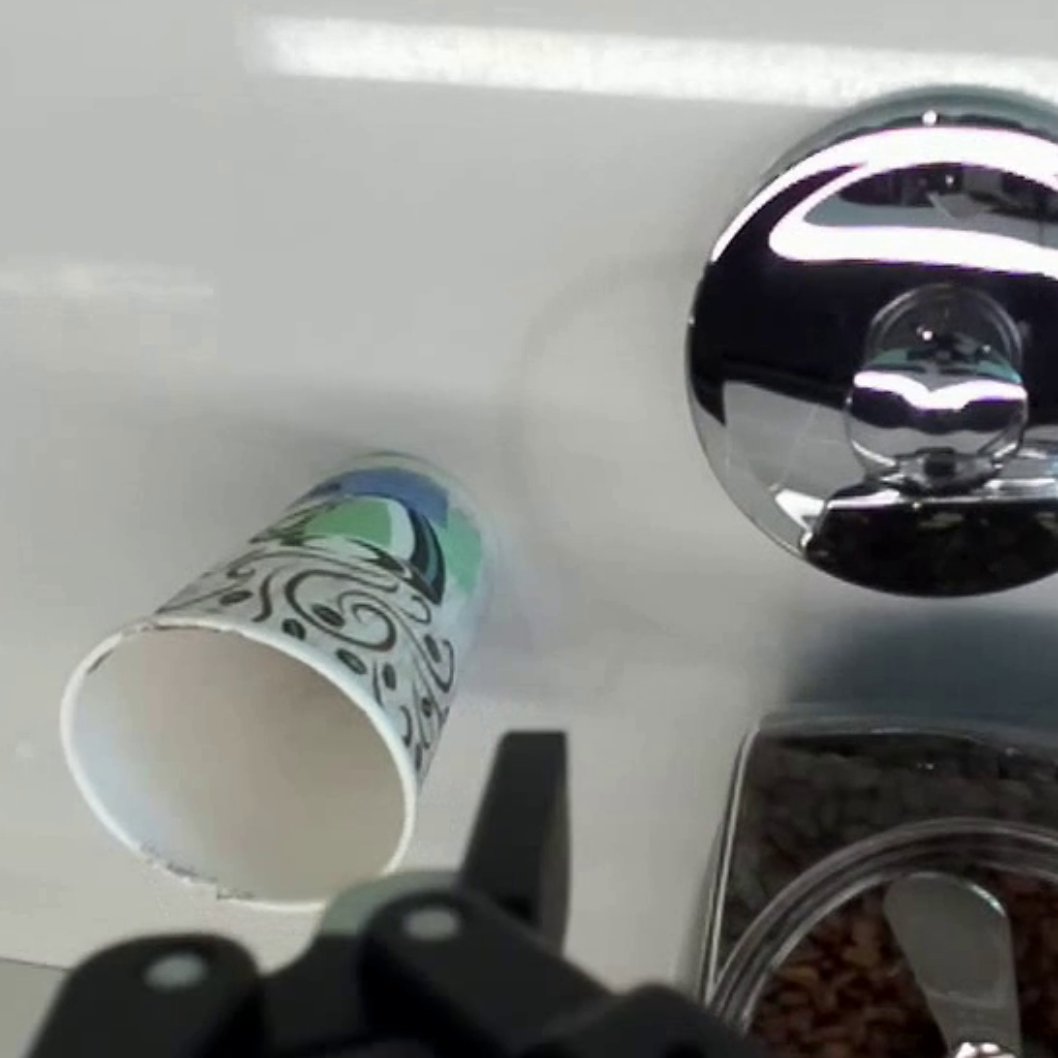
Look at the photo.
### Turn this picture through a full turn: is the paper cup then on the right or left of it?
left

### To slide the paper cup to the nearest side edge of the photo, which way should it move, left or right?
left

